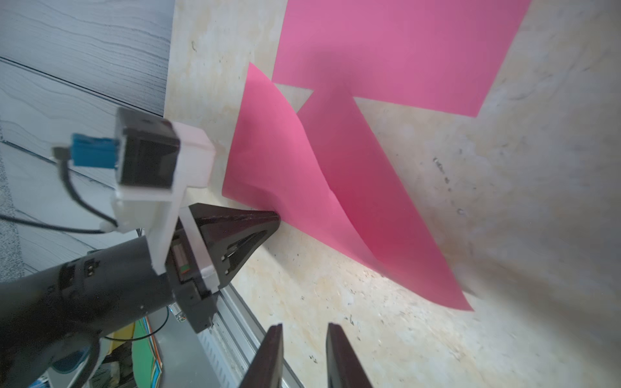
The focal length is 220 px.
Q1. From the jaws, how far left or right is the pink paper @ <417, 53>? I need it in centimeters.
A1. Maybe 6.9 cm right.

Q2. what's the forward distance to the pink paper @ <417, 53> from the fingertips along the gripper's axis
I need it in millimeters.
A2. 102 mm.

